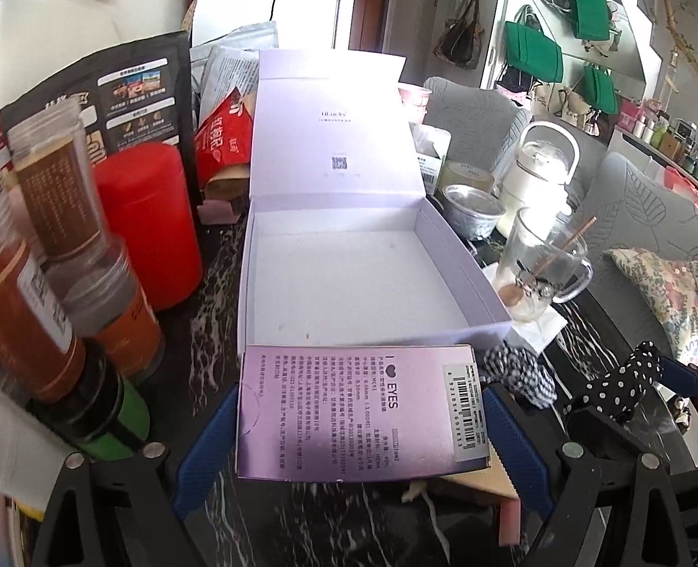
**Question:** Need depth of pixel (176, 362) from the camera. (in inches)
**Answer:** 9.6

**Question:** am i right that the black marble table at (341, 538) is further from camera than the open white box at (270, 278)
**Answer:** no

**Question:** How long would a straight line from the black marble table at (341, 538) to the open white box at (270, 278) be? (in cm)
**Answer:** 25.6

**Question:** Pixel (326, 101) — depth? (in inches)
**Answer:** 15.7

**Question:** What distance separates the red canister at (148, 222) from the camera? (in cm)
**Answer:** 22.0

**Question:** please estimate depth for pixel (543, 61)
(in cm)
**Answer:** 124.1

